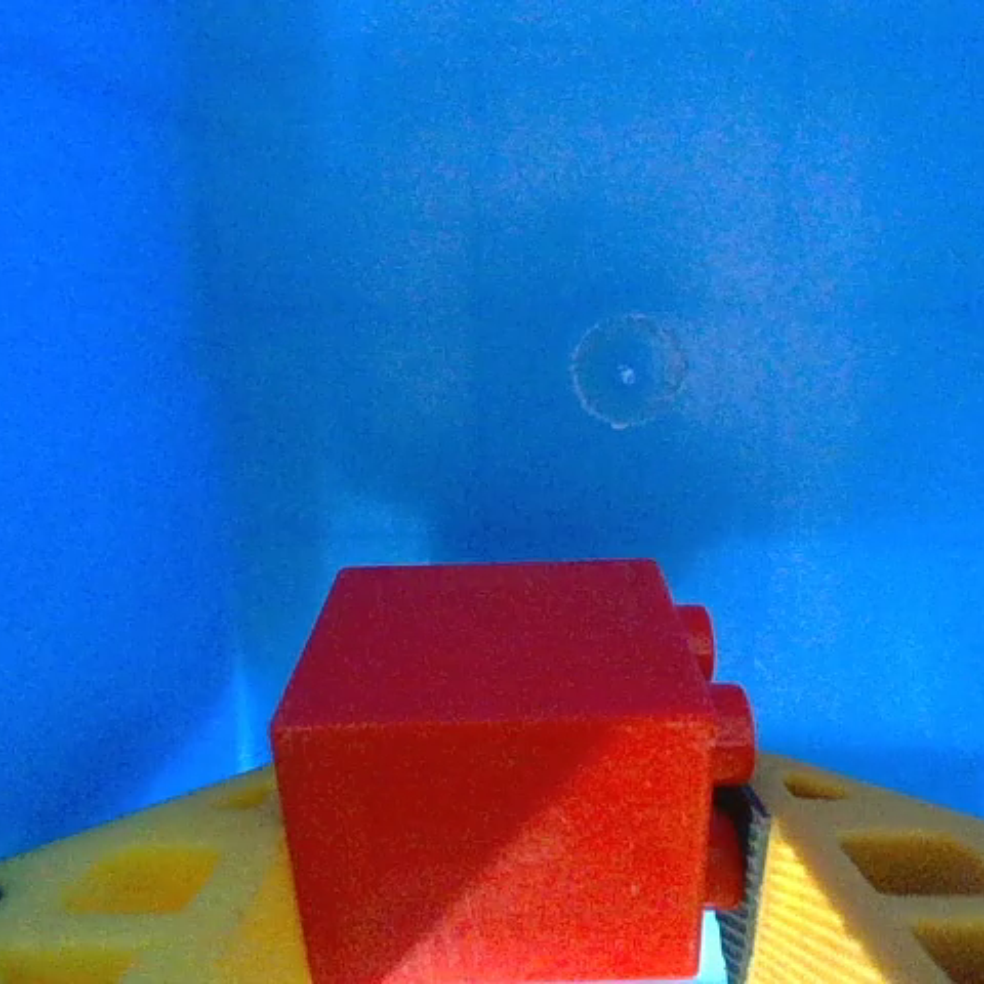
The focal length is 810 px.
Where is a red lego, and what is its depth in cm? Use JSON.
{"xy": [505, 739], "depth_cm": 6.8}
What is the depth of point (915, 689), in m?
0.126
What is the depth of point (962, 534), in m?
0.120
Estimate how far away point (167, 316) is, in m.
0.111
